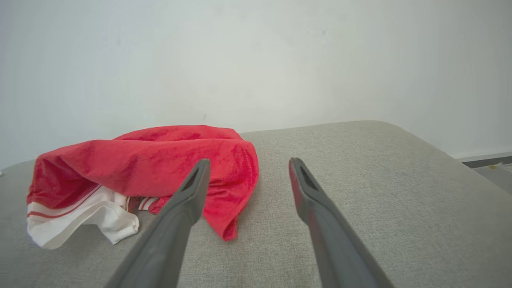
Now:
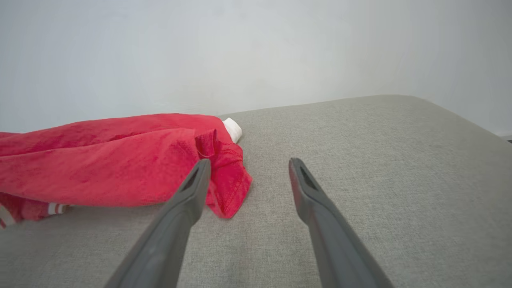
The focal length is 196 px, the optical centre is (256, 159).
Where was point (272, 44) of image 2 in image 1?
[257, 72]
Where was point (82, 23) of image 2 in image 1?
[73, 46]
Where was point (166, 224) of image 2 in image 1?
on the gripper
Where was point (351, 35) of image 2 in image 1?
[330, 65]
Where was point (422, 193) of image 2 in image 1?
[385, 220]
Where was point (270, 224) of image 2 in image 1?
[246, 251]
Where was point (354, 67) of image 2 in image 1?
[333, 93]
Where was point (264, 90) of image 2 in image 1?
[250, 113]
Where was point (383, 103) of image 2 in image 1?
[357, 129]
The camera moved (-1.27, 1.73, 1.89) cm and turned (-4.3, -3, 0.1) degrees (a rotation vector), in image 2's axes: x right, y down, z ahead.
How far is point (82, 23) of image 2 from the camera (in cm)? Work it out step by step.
Same point in image 1: (73, 46)
Lens distortion: too large to triangulate
Depth by eye ~ 52.0 cm
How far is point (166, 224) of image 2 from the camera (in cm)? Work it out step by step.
Same point in image 1: it moves with the camera, so can't triangulate
Depth by eye ~ 7.2 cm
